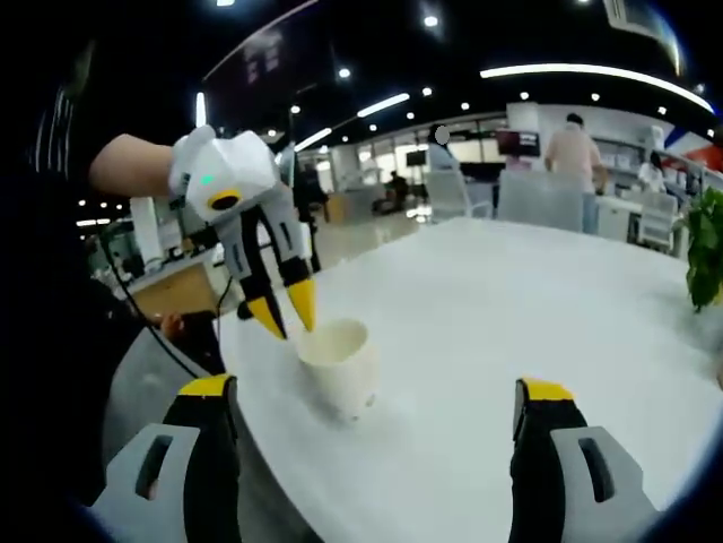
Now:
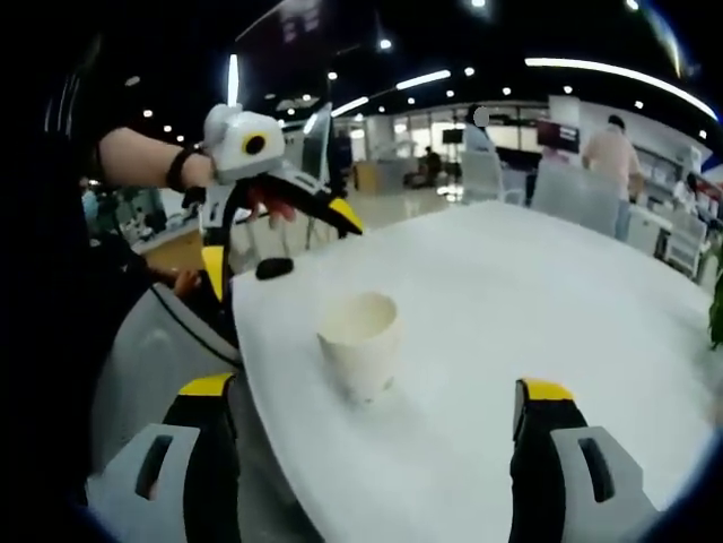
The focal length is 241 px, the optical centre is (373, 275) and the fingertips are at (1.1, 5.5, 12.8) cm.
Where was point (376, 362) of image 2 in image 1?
[356, 381]
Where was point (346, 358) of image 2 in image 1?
[328, 379]
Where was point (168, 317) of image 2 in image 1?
[163, 357]
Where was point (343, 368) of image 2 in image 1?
[327, 389]
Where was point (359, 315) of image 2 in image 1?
[335, 339]
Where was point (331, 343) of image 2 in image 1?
[313, 366]
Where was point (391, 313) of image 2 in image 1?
[362, 335]
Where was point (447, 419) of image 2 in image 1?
[431, 426]
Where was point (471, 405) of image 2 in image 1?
[453, 411]
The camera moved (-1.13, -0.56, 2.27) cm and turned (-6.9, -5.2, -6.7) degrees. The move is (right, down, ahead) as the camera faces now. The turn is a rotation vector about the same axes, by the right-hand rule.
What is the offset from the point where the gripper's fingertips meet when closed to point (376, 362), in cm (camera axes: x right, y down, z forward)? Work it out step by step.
In image 1: (356, 381)
Lens distortion: too large to triangulate
Depth ≈ 19.0 cm
Right of the camera ≈ 0.2 cm
Down from the camera ≈ 7.2 cm
Offset = (right, down, depth) - fingertips = (0.2, 7.2, 19.0) - (1.1, 5.5, 12.8) = (-0.9, 1.7, 6.2) cm
Between the fingers? no
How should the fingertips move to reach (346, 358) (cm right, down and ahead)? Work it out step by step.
In image 1: (328, 379)
Lens distortion: too large to triangulate
Depth ≈ 18.4 cm
Right of the camera ≈ -2.2 cm
Down from the camera ≈ 6.6 cm
Offset = (right, down, depth) - fingertips = (-2.2, 6.6, 18.4) - (1.1, 5.5, 12.8) = (-3.3, 1.1, 5.6) cm
Between the fingers? no
